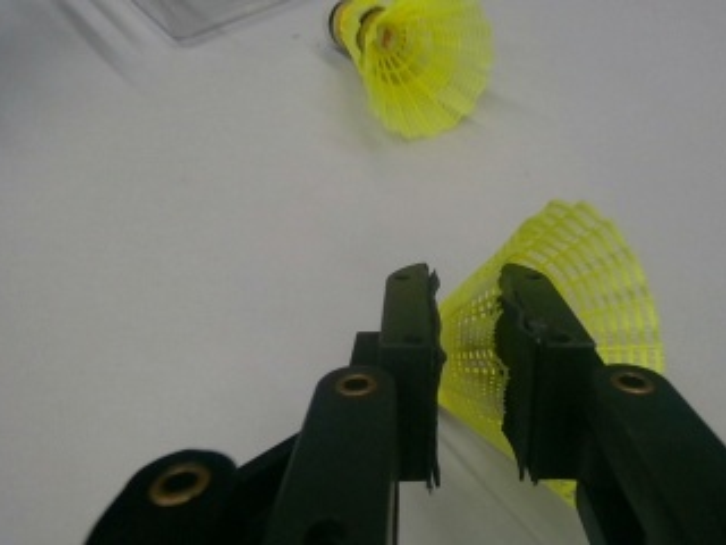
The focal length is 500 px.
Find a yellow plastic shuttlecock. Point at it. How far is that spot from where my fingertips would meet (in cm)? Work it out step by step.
Where the fingertips would meet: at (460, 301), depth ≈ 11.2 cm
Yellow plastic shuttlecock: at (416, 42), depth ≈ 25.2 cm
Forward = object depth - fingertip depth = 25.2 - 11.2 = 14.0 cm
Right of the fingertips ≈ -1.1 cm
Down from the fingertips ≈ -12.4 cm
Distance = √(forward² + right² + down²) = √(14.0² + (-1.1)² + (-12.4)²) = 18.7 cm
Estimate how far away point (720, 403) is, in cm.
16.0
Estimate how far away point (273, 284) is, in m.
0.192
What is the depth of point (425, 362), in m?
0.076
